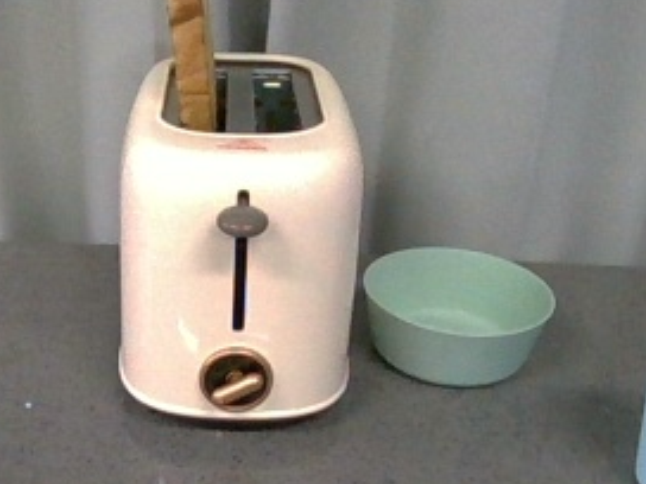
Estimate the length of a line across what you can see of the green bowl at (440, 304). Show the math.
True size ≈ 11.8 cm
Edges: (369, 316), (549, 316)
Size in the image = 549 - 369 = 180 px
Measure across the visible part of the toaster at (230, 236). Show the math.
True size ≈ 12.2 cm
Edges: (122, 234), (357, 240)
Size in the image = √((357 - 122)² + (240 - 234)²) = 235 px
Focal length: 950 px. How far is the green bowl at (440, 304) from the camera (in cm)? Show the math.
Depth = focal length × true size / size in the image = 950 × 11.8 / 180 = 62.3 cm
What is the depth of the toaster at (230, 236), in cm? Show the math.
Depth = focal length × true size / size in the image = 950 × 12.2 / 235 = 49.3 cm
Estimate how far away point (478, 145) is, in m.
0.697
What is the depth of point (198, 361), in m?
0.508
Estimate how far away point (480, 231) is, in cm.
73.4
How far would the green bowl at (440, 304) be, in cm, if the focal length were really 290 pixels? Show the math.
Depth = focal length × true size / size in the image = 290 × 11.8 / 180 = 19.0 cm
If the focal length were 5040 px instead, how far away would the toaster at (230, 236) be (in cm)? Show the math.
Depth = focal length × true size / size in the image = 5040 × 12.2 / 235 = 261.7 cm
